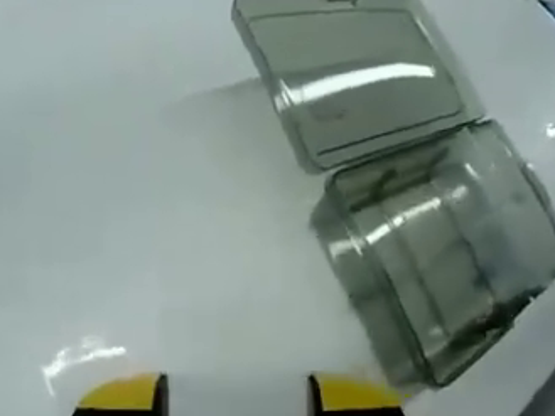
Between the white counter at (14, 169) and the point at (365, 255), which is at greater depth? Answer in JSON.
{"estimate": "white counter at (14, 169)"}
Which is the more faraway one, the point at (481, 263) or the point at (484, 46)? Answer in JSON.
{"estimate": "point at (484, 46)"}
Determine whether the point at (522, 334) is positioned at a distance of less than 3 inches from the camera. Answer in JSON.
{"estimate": false}
